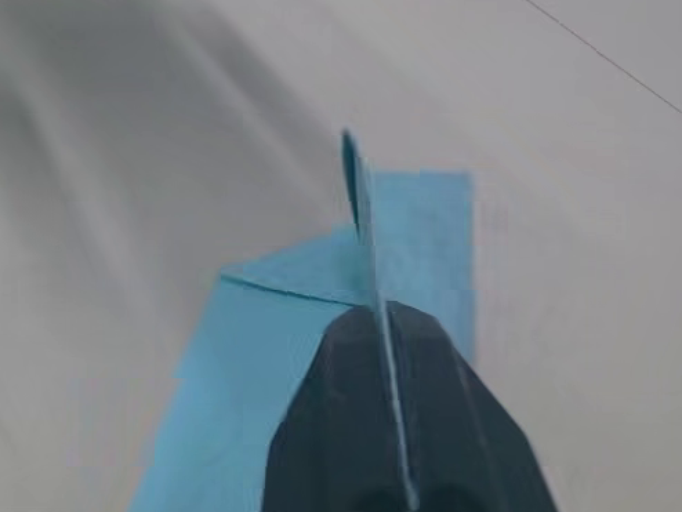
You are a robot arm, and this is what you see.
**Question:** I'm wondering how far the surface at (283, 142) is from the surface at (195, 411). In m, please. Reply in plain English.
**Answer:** roughly 0.097 m

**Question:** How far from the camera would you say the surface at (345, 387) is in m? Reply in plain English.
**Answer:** Its depth is about 0.068 m.

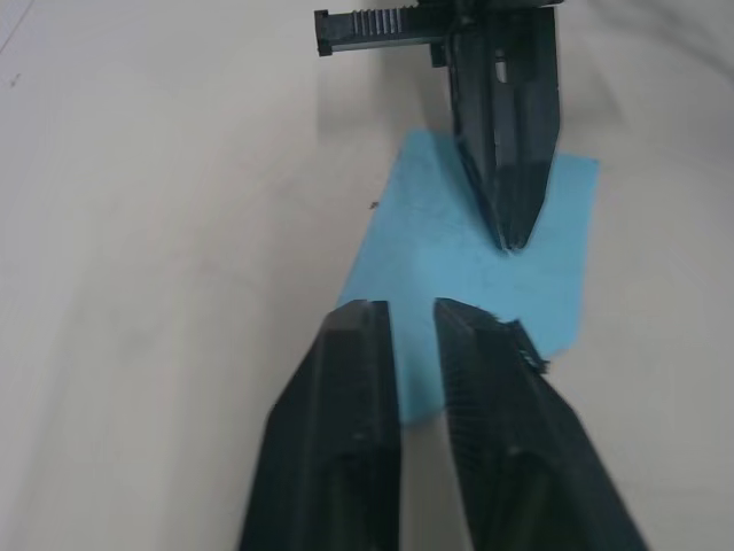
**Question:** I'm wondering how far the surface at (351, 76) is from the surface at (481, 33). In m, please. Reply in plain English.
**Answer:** roughly 0.084 m

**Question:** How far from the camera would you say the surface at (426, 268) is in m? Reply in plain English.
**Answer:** Its depth is about 0.155 m.

